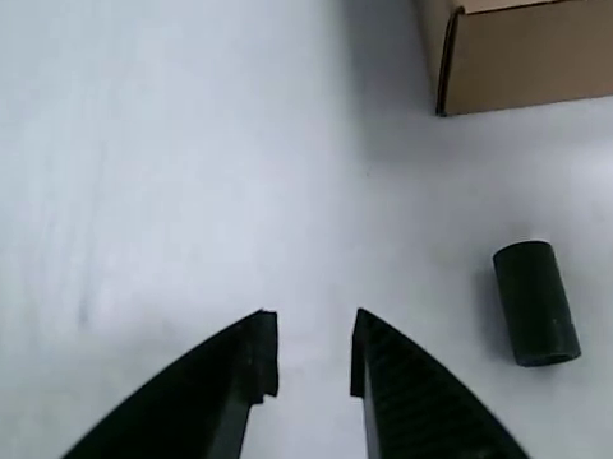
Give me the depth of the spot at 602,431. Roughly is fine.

16 cm.

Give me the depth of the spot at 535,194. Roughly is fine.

20 cm.

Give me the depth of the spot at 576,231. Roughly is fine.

19 cm.

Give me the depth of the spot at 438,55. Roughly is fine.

20 cm.

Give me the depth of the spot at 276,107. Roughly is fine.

23 cm.

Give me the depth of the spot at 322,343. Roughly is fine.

18 cm.

